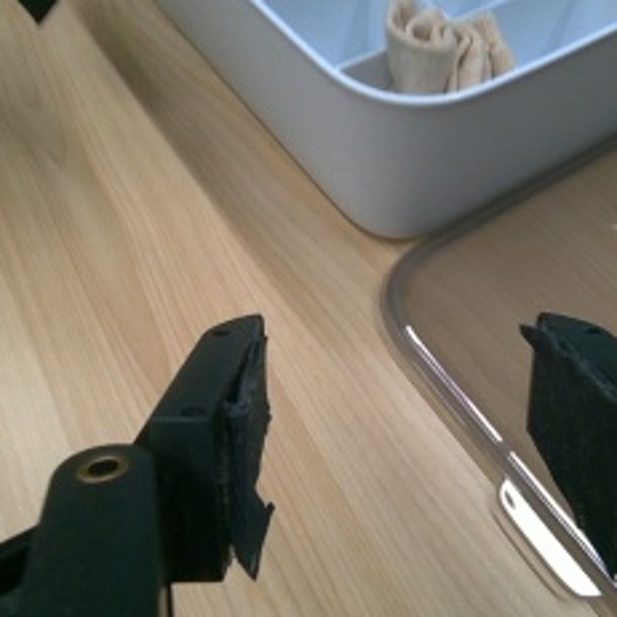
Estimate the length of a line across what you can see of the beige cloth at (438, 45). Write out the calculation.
Actual span: about 5.2 cm
Opposite edges: (388, 45), (506, 45)
Apparent span = 506 - 388 = 118 px
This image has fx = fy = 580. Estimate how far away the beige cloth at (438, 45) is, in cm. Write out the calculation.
Depth = focal length * actual span / apparent span = 580 * 5.2 / 118 = 25.6 cm
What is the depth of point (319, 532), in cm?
19.3
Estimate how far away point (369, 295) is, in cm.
24.2
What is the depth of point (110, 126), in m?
0.298
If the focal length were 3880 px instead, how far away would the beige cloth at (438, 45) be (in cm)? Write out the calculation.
Depth = focal length * actual span / apparent span = 3880 * 5.2 / 118 = 171.0 cm
